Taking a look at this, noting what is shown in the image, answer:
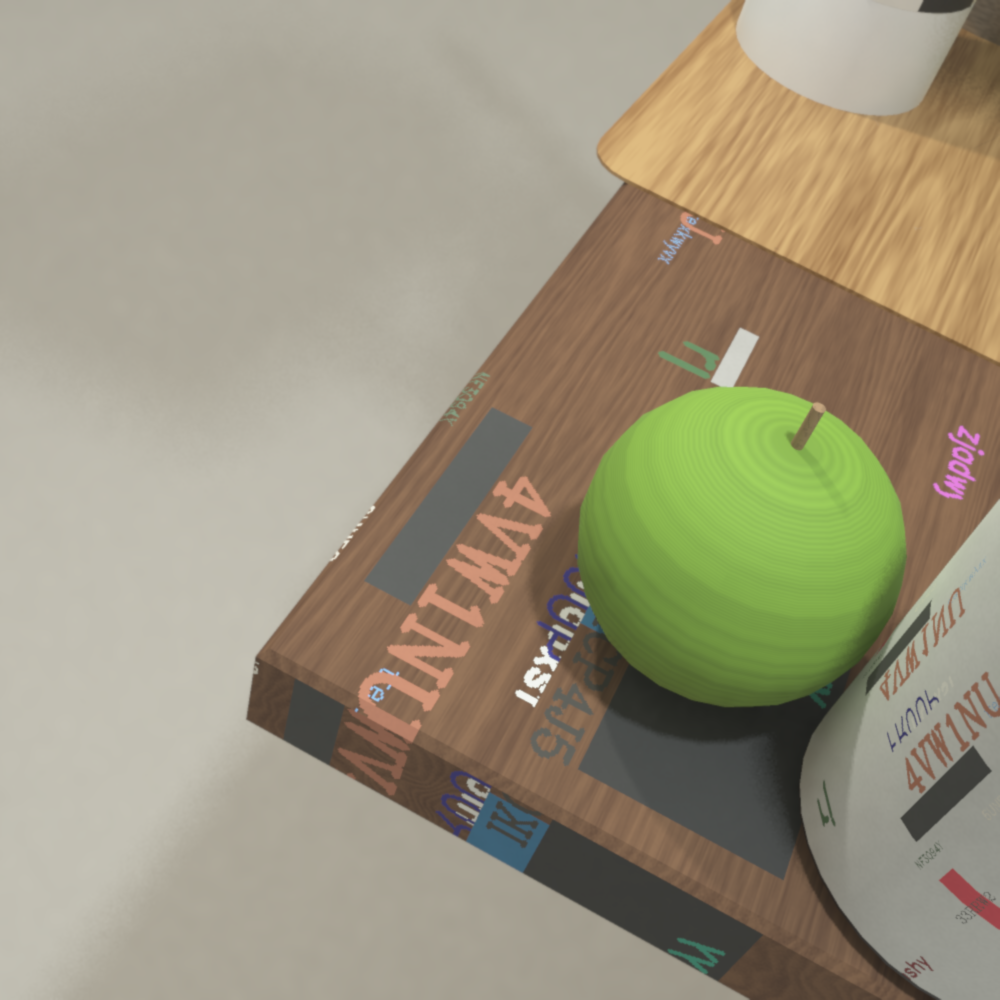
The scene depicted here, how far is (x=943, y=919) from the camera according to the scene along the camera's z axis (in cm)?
21.6

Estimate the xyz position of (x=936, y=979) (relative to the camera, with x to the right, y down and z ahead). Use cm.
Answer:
(7.9, 8.6, 22.5)

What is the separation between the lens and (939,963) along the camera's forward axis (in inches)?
8.75

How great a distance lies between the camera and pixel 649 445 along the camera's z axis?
24.0cm

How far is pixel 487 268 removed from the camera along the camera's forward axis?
4.845ft

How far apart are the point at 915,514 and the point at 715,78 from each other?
0.20 metres

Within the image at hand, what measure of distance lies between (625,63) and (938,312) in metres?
1.61

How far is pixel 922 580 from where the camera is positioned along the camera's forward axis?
1.001 ft

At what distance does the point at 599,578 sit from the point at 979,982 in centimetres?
9.8

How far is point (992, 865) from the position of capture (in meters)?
0.20

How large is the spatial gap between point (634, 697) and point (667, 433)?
59 mm

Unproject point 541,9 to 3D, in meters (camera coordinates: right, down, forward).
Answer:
(0.064, -0.755, 1.925)

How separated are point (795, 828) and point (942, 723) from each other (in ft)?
0.19

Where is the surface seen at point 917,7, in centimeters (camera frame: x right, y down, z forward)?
(14.1, -16.6, 42.1)

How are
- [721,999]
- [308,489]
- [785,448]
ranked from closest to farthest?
[785,448] < [721,999] < [308,489]

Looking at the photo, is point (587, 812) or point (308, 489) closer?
point (587, 812)

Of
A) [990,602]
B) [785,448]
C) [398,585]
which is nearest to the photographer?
[990,602]

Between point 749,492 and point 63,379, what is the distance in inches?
43.24

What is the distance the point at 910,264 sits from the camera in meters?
0.39

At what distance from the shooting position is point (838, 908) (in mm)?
236

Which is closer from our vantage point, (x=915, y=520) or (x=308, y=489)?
(x=915, y=520)

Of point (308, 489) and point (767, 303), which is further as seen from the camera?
point (308, 489)

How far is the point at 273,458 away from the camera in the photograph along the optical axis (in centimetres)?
120.8
